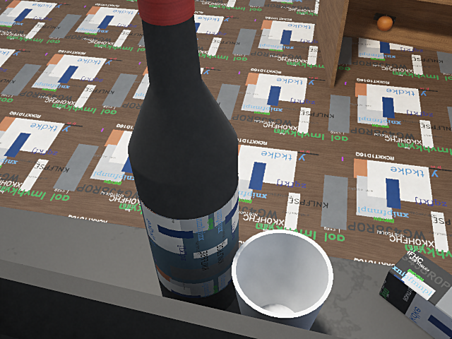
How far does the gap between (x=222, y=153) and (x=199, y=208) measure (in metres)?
0.04

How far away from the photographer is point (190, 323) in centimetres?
30.7

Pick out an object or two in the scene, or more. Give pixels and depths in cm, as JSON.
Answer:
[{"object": "cup", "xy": [282, 277], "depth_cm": 41.4}]

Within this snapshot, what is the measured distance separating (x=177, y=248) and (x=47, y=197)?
1159mm

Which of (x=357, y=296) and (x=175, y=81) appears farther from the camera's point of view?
(x=357, y=296)

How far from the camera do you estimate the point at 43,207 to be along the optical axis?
1.38 metres

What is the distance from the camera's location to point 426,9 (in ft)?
6.50

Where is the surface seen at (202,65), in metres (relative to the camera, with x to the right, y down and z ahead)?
(-0.092, -0.407, 1.853)

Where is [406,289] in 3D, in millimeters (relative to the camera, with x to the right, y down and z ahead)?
(157, 104, 412)

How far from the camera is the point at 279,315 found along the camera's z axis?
33.0 centimetres

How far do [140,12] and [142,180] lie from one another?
11.1 centimetres

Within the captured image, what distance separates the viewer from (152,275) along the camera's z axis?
0.47 metres

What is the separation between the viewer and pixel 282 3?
85.84 inches

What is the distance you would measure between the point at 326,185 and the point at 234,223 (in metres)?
1.09

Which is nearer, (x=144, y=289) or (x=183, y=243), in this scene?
(x=183, y=243)

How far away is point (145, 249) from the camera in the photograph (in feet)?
1.60

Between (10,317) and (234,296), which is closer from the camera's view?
(10,317)

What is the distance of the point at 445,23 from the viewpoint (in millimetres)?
1993
